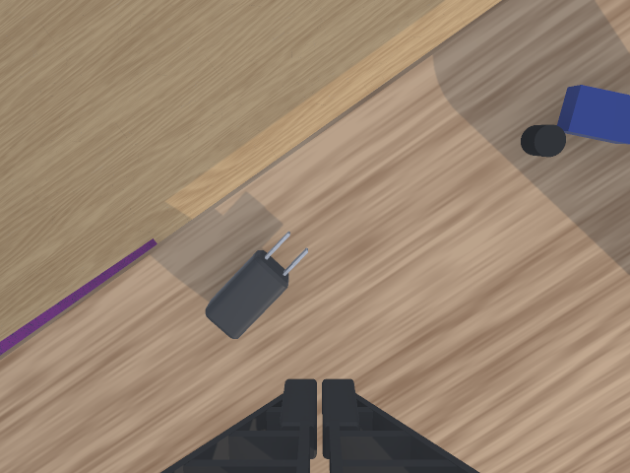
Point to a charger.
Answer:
(250, 292)

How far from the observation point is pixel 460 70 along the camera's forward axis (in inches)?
10.66

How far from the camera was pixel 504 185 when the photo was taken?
0.282 meters

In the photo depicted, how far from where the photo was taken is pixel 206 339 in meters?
0.297

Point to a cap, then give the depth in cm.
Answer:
[543, 140], 26.0 cm

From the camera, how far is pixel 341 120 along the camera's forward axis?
0.275m

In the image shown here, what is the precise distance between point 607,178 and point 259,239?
187mm

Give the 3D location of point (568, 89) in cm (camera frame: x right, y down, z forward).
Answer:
(12.8, -7.5, 27.1)

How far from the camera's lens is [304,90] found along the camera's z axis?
1.002 meters

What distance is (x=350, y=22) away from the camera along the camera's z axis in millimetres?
980

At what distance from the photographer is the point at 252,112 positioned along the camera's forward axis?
1009mm

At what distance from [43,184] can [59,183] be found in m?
0.030

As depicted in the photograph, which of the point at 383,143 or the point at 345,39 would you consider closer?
the point at 383,143

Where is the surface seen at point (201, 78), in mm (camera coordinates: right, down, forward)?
(-212, -294, 997)

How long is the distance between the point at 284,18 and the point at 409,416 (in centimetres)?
84.4

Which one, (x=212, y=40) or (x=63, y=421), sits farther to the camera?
(x=212, y=40)

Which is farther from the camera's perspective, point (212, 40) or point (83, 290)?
point (212, 40)

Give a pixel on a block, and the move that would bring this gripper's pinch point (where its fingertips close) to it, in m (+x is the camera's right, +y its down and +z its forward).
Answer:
(596,114), offset (0.136, -0.093, 0.148)

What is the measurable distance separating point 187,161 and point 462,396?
82.6cm

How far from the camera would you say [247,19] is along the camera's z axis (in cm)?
97.8
